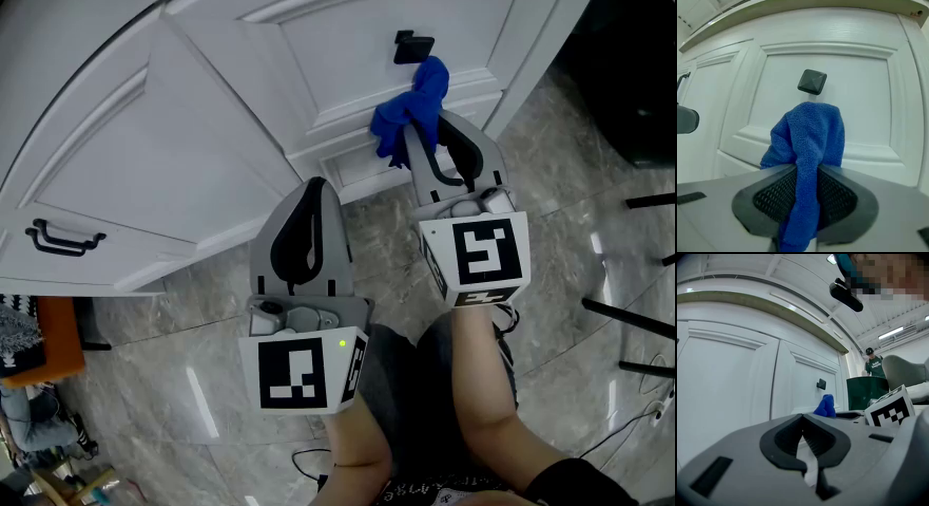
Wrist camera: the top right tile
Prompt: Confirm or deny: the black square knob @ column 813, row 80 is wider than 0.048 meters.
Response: no

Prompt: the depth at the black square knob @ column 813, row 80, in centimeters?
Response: 12.6 centimeters

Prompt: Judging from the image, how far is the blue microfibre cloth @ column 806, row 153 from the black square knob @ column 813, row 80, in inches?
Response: 3.2 inches

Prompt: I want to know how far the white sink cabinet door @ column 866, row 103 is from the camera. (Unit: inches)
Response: 4.9 inches

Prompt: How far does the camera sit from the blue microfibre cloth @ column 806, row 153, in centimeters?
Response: 9.8 centimeters

